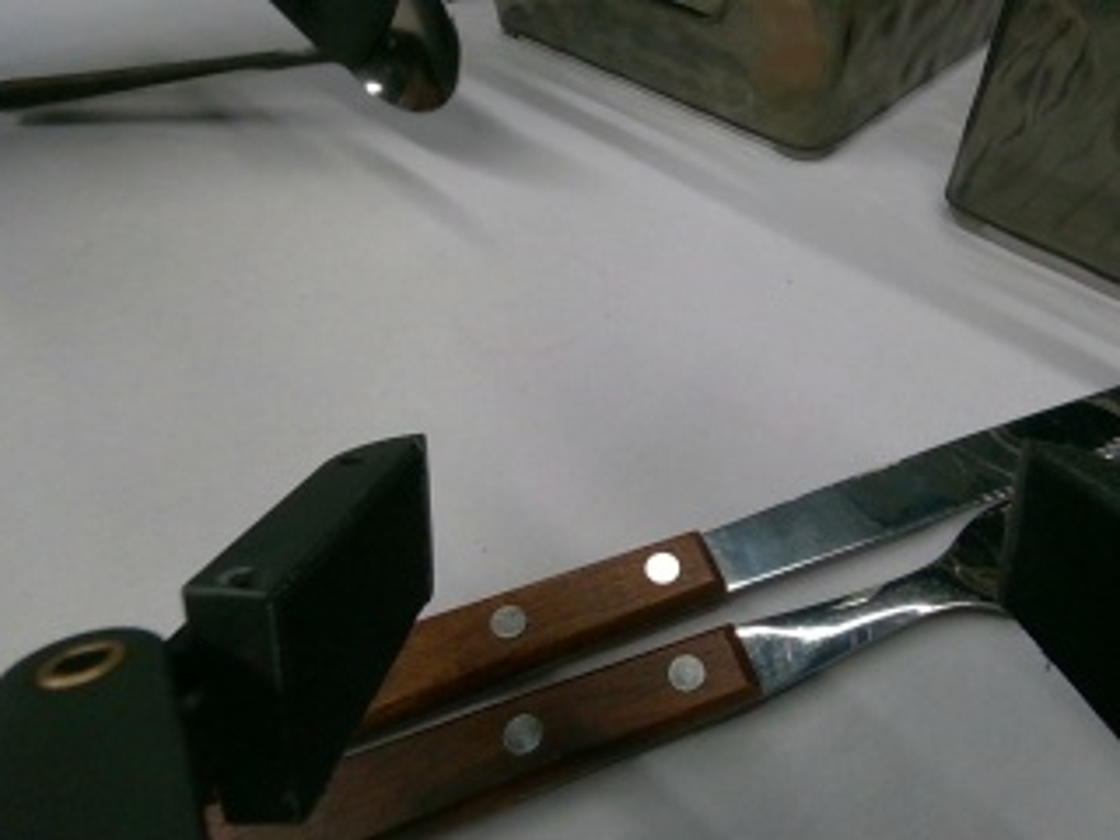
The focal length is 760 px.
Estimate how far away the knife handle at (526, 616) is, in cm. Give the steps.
Real span ≈ 1.3 cm
Endpoints: (516, 588), (544, 663)
Span in pixels = √((544 − 516)² + (663 − 588)²) = 80 px
Distance from the camera = focal length × real span ÷ span in pixels = 760 × 1.3 ÷ 80 = 12.3 cm
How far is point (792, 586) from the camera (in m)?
0.137
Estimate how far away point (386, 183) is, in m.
0.228
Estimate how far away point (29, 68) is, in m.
0.295
